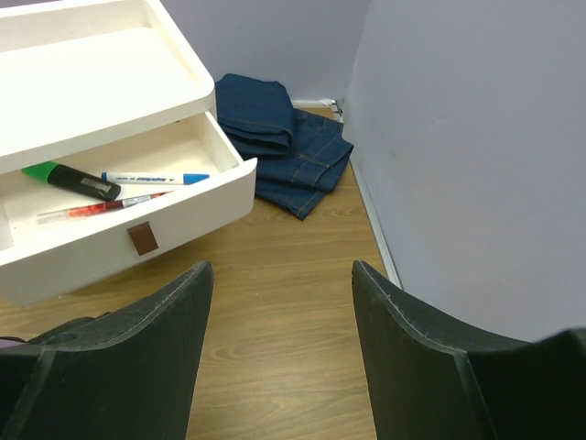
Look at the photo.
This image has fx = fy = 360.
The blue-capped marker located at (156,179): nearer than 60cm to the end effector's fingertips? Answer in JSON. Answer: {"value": true}
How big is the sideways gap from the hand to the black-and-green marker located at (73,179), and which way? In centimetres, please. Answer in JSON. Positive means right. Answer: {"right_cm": -23.9}
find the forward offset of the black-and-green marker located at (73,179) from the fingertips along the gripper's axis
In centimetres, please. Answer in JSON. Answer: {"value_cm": 21.2}
